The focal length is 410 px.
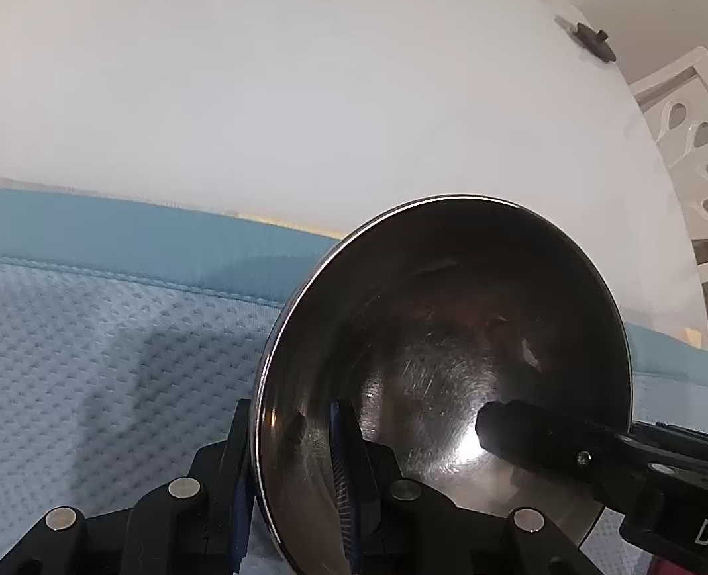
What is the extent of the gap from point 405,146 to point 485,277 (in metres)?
0.118

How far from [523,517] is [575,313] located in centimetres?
8.8

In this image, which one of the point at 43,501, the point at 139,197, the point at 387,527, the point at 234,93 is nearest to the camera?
the point at 387,527

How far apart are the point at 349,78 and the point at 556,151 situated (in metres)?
0.172

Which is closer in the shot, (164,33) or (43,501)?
(43,501)

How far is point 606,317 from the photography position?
128 mm

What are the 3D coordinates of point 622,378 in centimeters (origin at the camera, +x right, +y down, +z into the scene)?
(10.1, 3.1, 12.3)

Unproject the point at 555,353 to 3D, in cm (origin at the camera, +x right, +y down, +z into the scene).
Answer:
(7.8, 2.4, 14.0)

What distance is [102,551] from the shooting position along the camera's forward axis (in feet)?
0.179

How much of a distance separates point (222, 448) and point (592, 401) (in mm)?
128

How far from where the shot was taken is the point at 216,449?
0.089m

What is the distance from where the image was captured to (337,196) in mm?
197

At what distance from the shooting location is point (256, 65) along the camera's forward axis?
0.216 meters

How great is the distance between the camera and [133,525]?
0.188 feet

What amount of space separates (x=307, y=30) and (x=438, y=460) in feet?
0.894

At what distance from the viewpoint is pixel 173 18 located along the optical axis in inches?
8.52

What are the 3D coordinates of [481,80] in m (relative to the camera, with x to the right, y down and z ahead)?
(0.107, -0.164, 0.283)

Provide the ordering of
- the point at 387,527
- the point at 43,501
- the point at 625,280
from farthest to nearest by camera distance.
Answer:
1. the point at 625,280
2. the point at 43,501
3. the point at 387,527

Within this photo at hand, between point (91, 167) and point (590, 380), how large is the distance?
0.238 meters

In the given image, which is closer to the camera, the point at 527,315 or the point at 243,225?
the point at 527,315

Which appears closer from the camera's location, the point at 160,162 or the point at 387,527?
the point at 387,527

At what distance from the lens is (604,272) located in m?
0.252

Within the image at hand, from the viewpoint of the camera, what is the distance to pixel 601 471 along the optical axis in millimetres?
100
